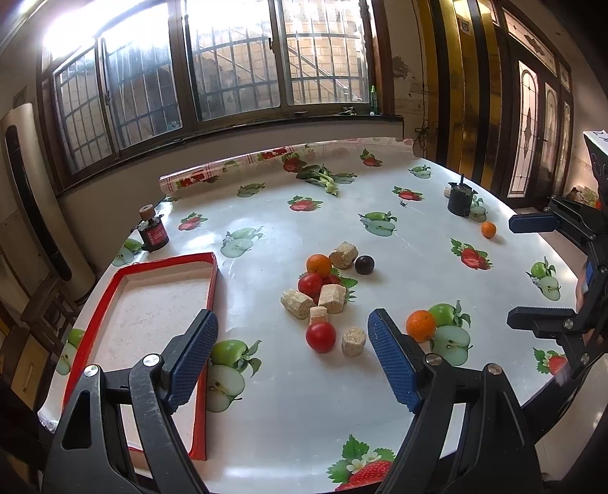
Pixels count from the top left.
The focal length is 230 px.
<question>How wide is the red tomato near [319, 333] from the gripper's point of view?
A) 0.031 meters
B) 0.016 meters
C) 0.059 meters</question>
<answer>A</answer>
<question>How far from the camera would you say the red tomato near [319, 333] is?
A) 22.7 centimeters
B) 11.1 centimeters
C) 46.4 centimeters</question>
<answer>A</answer>
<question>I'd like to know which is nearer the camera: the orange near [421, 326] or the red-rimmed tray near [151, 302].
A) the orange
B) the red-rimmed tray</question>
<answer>A</answer>
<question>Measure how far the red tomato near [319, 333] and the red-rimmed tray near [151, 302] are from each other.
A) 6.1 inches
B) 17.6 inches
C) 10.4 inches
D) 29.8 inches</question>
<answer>C</answer>
